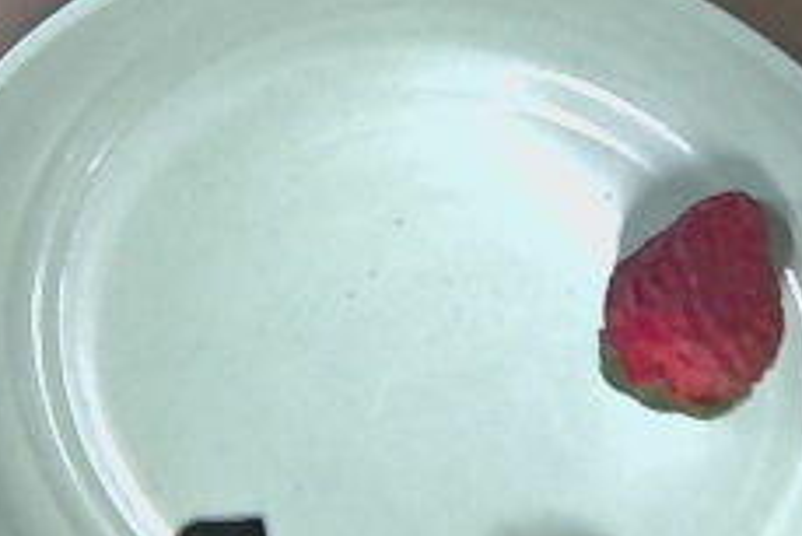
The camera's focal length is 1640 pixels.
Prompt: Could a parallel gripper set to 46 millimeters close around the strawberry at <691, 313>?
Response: Yes.

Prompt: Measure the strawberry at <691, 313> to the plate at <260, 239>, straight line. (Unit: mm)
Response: Approximately 83 millimeters.

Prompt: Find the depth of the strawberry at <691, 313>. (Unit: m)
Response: Approximately 0.266 meters.

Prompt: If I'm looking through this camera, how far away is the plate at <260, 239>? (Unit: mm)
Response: Approximately 296 millimeters.

